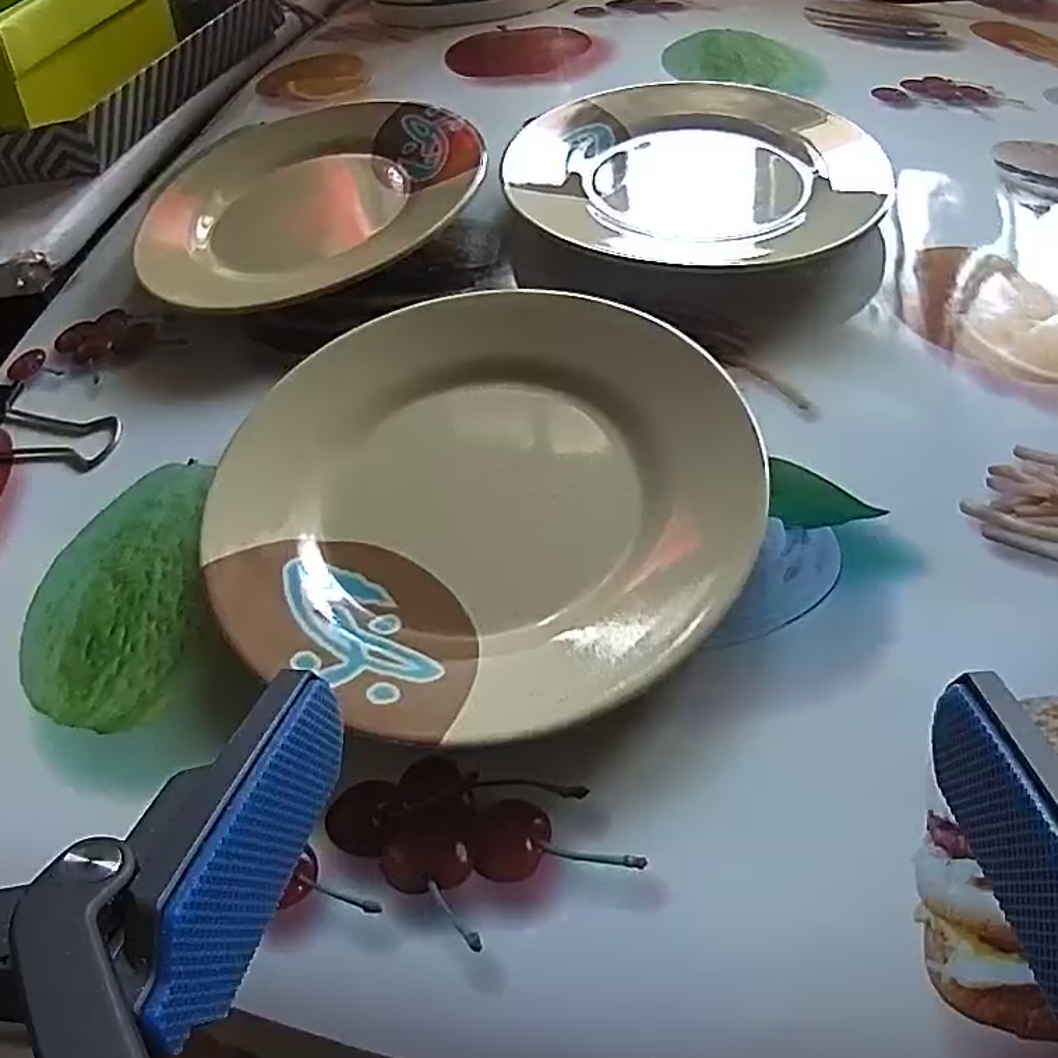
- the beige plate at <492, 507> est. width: 146 mm
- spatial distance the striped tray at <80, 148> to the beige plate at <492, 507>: 356 mm
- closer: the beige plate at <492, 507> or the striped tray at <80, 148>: the beige plate
